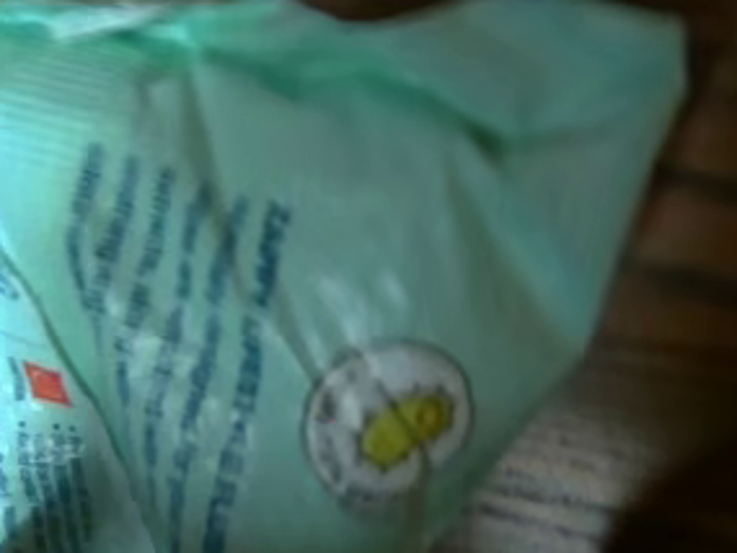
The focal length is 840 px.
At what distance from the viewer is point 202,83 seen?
77 millimetres

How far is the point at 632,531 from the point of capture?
0.094 m

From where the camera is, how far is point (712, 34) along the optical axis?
0.076 m

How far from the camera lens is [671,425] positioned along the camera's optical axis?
89mm

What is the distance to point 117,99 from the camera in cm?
7.6

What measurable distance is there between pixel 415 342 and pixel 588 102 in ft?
0.090

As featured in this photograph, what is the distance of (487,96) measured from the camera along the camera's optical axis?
77mm

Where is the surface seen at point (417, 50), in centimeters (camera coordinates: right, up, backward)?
(0.4, 2.1, -7.8)

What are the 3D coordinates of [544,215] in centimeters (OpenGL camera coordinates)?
(1.6, 0.6, -8.0)

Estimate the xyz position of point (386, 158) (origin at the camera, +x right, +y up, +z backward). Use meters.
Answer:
(0.002, 0.011, -0.077)

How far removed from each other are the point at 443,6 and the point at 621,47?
0.017m

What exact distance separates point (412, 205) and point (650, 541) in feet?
0.159

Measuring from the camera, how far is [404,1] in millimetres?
83

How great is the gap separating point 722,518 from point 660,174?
0.125 feet

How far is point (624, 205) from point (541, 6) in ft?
0.066

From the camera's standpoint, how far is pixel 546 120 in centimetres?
7.8

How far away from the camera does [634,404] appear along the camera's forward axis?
8.9cm
